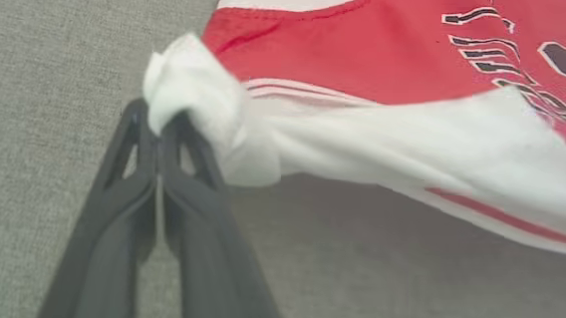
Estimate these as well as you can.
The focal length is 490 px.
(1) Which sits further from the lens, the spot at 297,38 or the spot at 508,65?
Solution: The spot at 508,65
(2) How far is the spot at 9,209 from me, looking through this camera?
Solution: 6.5 inches
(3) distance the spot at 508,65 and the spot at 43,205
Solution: 11.2 inches
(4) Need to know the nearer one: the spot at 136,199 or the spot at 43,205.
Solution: The spot at 136,199
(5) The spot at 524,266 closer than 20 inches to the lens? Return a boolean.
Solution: True
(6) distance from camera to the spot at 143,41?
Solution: 8.9 inches
